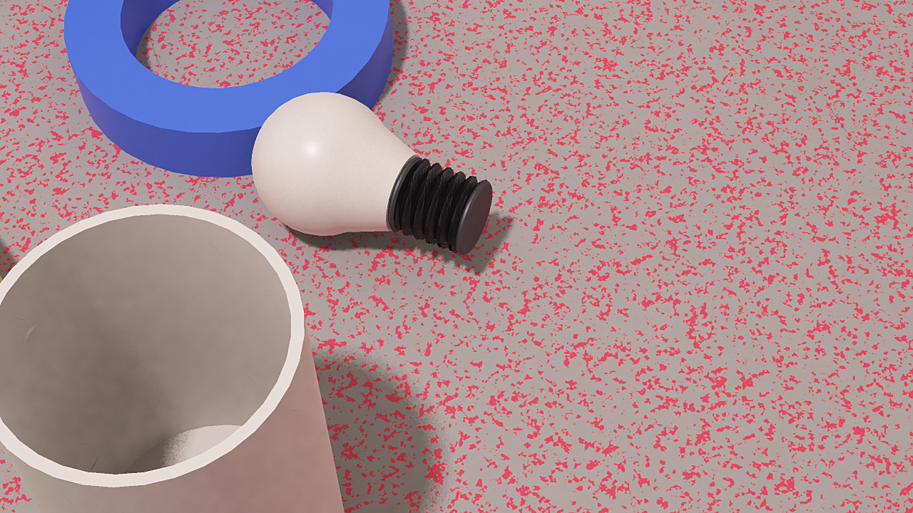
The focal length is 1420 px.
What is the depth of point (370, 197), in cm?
44.4
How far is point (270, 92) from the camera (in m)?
0.482
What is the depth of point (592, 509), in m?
0.417
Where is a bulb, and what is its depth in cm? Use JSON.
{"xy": [360, 177], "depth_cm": 44.3}
